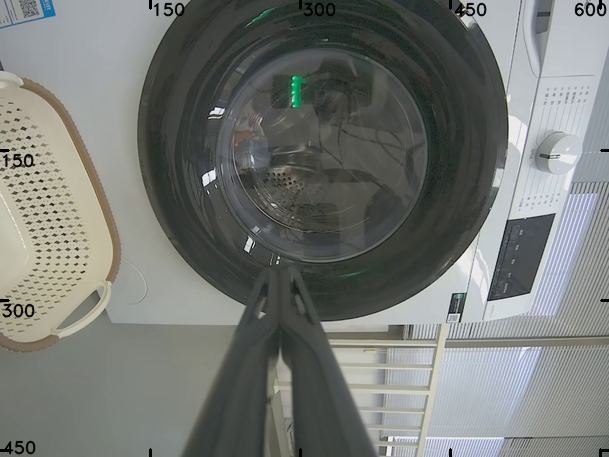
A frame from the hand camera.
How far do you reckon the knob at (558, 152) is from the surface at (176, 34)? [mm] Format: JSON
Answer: {"answer_mm": 480}
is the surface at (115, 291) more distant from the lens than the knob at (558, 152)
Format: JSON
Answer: {"answer": true}
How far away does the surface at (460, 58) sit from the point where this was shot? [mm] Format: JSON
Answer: {"answer_mm": 340}
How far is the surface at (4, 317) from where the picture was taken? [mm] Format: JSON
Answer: {"answer_mm": 364}
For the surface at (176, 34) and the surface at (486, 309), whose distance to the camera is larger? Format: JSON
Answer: {"answer": "surface at (486, 309)"}
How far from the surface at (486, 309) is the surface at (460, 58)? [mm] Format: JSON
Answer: {"answer_mm": 370}
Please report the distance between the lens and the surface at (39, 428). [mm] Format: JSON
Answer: {"answer_mm": 450}
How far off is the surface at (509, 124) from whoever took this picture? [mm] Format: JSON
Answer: {"answer_mm": 384}
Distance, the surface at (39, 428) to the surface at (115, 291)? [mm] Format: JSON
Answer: {"answer_mm": 234}
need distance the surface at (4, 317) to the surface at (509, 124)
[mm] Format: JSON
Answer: {"answer_mm": 680}
